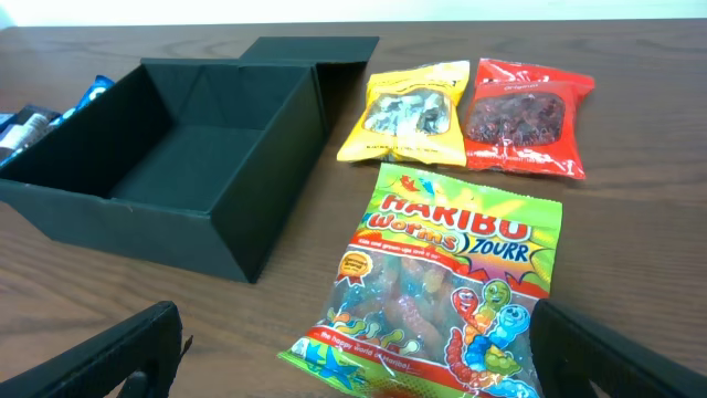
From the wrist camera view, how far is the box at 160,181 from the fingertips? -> 0.327 m.
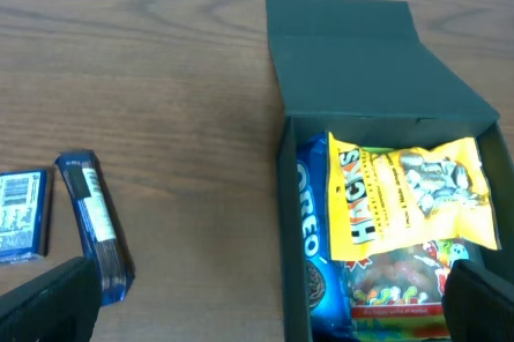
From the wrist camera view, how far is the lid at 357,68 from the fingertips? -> 0.345 m.
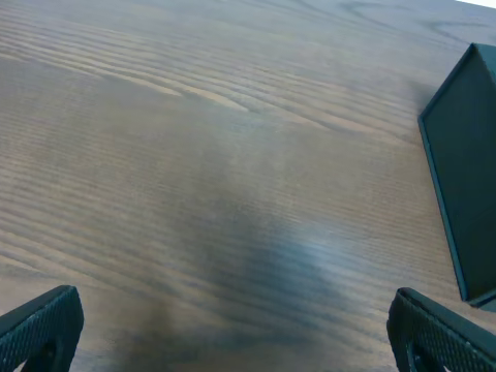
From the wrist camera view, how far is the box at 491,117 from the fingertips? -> 0.232 m.
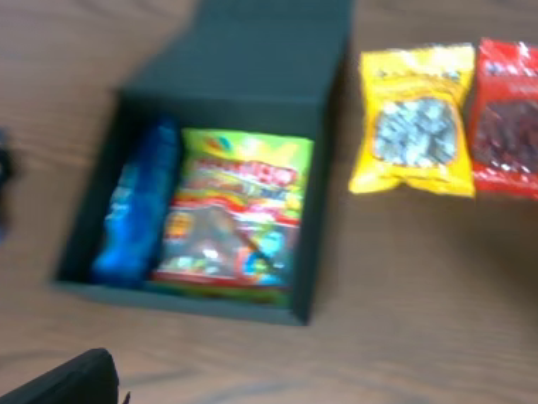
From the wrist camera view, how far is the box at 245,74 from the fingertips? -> 0.394 m.
